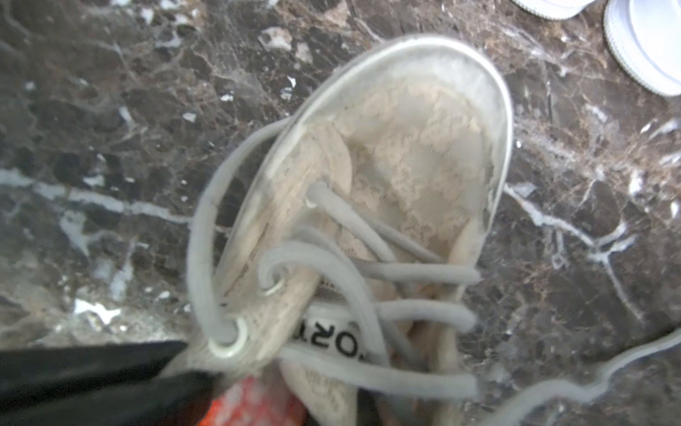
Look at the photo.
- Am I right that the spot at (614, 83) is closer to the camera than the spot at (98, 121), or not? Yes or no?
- No
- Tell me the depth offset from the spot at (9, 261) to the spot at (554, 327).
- 1.4in
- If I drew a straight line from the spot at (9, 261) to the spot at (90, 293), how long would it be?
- 1.4in
